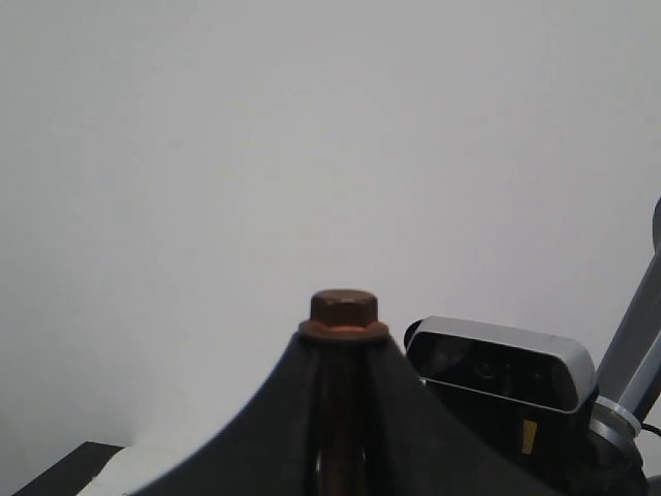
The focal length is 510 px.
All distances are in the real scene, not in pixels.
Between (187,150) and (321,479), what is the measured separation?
62.7 cm

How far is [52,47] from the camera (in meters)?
0.658

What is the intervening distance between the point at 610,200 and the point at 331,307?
632mm

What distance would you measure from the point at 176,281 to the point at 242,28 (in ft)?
1.154

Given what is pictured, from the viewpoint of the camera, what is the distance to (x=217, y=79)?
0.647 m

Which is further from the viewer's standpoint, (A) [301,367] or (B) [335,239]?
(B) [335,239]

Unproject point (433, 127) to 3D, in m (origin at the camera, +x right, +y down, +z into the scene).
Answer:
(0.126, -0.122, 0.631)

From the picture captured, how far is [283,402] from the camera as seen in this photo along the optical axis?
0.084 m

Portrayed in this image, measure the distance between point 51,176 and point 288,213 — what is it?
0.333 meters

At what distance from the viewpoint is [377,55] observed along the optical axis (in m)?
0.613

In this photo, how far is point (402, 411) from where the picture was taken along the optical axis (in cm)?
8.2

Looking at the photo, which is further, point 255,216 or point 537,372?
point 255,216

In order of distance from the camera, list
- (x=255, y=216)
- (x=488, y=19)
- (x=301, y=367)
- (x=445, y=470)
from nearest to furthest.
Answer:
(x=445, y=470)
(x=301, y=367)
(x=488, y=19)
(x=255, y=216)

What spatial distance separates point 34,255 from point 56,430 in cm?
27.3

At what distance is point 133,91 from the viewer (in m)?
0.666

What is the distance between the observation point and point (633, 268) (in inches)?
25.48

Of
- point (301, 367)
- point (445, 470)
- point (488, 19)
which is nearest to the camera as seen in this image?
point (445, 470)

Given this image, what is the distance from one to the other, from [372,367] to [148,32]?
648 mm

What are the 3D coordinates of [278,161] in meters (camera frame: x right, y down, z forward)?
(-0.070, -0.084, 0.669)

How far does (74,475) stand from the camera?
2.282 feet

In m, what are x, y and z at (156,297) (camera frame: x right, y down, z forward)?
(-0.249, 0.102, 0.730)

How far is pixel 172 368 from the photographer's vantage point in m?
0.747

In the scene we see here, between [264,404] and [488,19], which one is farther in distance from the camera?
[488,19]
